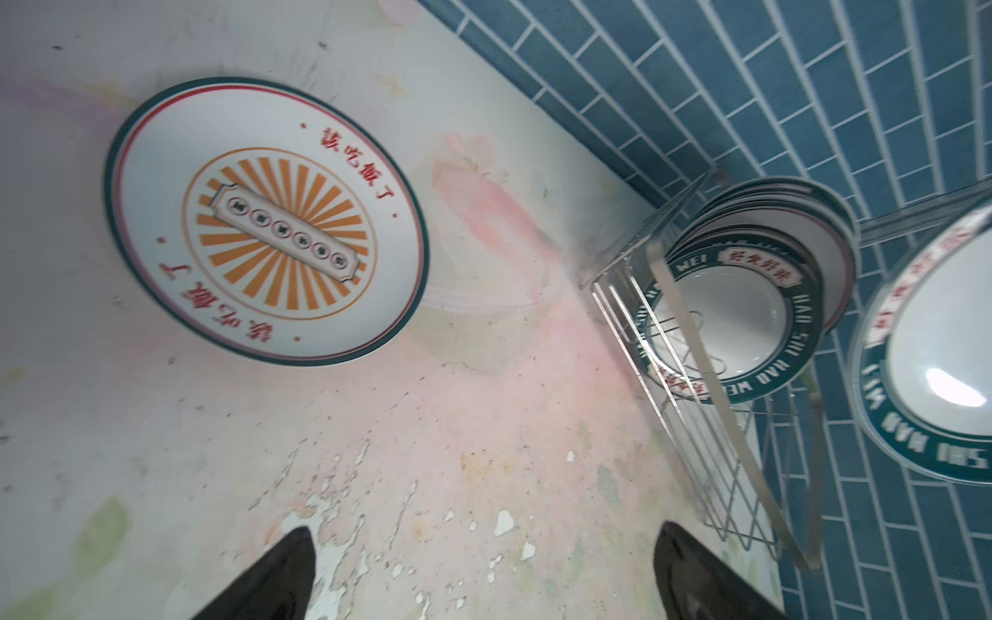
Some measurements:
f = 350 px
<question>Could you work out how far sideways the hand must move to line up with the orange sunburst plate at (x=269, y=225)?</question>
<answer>13.8 centimeters to the left</answer>
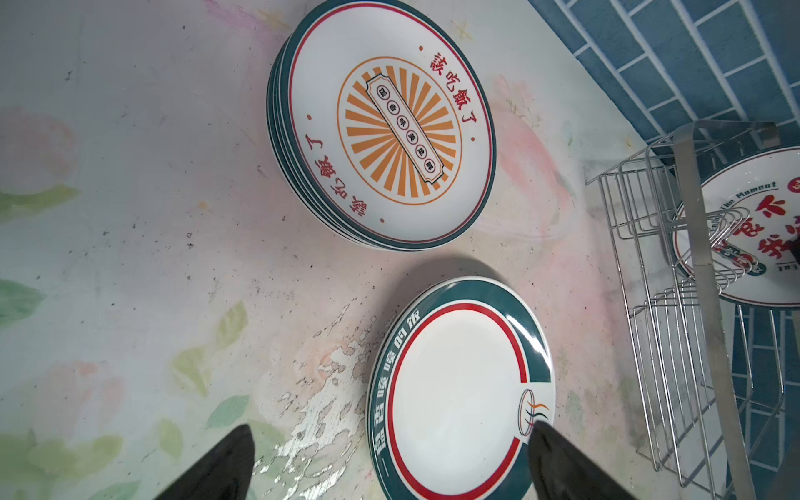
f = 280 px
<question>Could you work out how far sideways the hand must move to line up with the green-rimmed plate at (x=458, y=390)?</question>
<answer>6.9 centimeters to the right</answer>
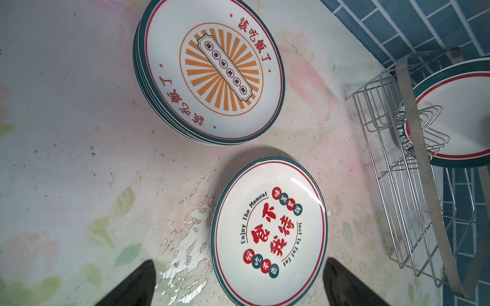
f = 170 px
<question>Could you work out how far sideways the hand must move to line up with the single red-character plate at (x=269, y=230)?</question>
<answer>5.0 centimeters to the right</answer>
